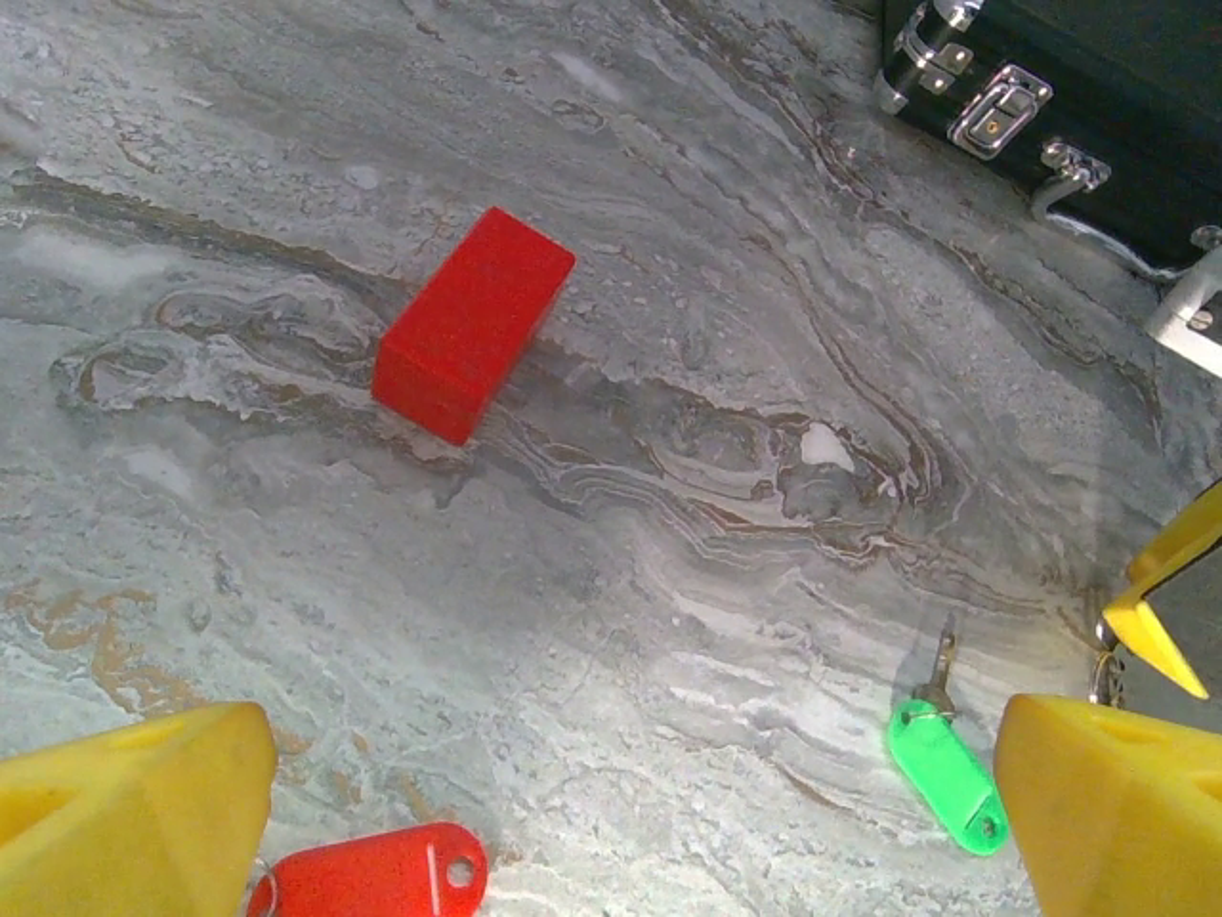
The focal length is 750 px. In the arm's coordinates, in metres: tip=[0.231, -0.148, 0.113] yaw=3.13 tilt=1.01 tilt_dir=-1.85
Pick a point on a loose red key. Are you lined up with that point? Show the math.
Loose red key: at (373, 879)
Going straight down, the gripper lands at: (465, 803)
Offset right in the picture ≈ -0.020 m
Offset up in the picture ≈ -0.016 m
Picture right, in the arm's axes = (cos(yaw), sin(yaw)) = (cos(3.13), sin(3.13)) = (-1.000, 0.012)
Picture up, in the arm's axes = (-sin(yaw), cos(yaw)) = (-0.012, -1.000)
Move = offset right × picture right + offset up × picture up = -0.020 × (-1.000, 0.012) + (-0.016) × (-0.012, -1.000) = (0.020, 0.016) m
Goal = tip + move = (0.231, -0.148) + (0.020, 0.016) = (0.251, -0.132) m
Distance to move = √(0.020² + 0.016²) = 0.026 m
Lined up (within 0.02 m)? 0.026 ≥ 0.02, so no
